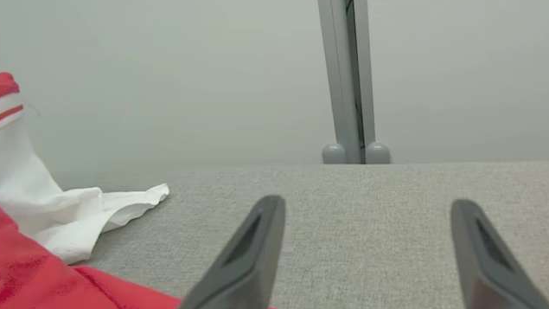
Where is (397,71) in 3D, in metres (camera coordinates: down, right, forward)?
(-0.121, 0.174, 0.594)

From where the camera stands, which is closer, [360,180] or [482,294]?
[482,294]

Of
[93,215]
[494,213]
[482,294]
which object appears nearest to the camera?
[482,294]

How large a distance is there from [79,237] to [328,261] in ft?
0.53

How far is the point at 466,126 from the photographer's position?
0.59 metres

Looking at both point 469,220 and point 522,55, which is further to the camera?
point 522,55

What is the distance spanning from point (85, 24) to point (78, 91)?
4.62 inches

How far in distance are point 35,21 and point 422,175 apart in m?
0.66

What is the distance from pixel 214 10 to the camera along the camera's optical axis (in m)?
0.64

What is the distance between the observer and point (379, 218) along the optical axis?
0.28 m

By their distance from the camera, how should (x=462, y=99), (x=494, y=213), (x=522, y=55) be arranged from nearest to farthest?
(x=494, y=213), (x=522, y=55), (x=462, y=99)

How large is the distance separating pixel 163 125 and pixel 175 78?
0.09 metres

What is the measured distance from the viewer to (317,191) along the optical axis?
339 mm

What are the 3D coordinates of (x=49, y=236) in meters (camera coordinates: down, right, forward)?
(0.055, -0.145, 0.309)

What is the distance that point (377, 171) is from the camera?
360mm

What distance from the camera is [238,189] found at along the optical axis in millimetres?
365

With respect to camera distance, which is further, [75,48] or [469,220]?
[75,48]

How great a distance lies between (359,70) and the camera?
2.062 ft

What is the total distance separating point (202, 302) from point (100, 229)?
0.819 ft

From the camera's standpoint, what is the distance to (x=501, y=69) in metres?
0.54

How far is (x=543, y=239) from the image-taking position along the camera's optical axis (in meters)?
0.23

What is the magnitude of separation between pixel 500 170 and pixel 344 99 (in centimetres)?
34.3

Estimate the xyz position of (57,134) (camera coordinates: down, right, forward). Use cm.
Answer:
(-3.2, -37.2, 83.9)
